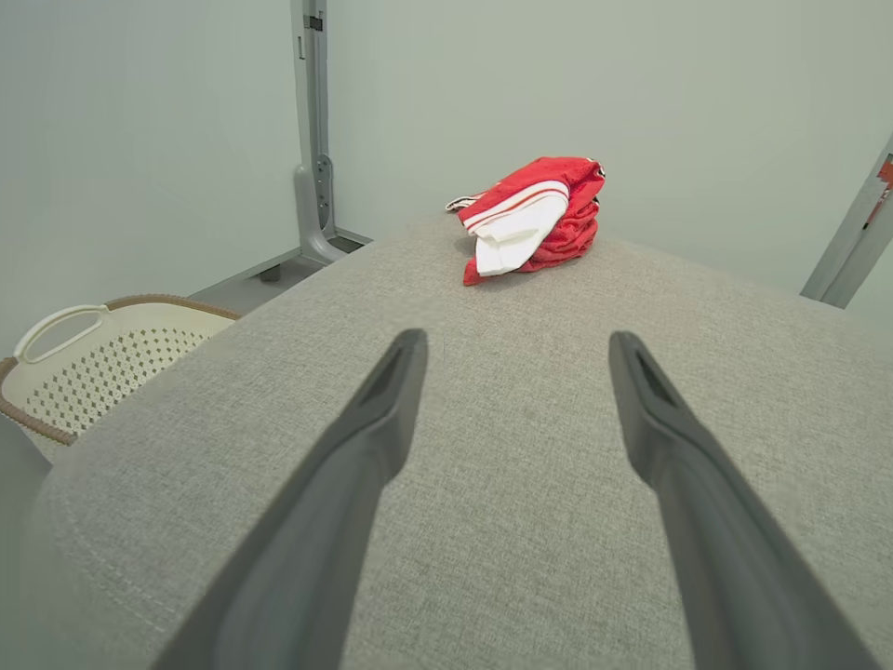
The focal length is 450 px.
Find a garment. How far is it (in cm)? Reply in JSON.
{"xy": [529, 221], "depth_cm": 38.4}
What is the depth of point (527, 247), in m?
0.375
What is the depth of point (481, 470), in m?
0.232
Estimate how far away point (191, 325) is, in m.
0.653
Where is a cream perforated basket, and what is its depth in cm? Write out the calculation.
Location: (54, 389)
Endpoints: (10, 417), (170, 296)
Size in the image = sqrt((170 - 10)^2 + (417 - 296)^2) = 201 px
True size: about 23.5 cm
Depth = focal length * true size / size in the image = 450 * 23.5 / 201 = 52.6 cm
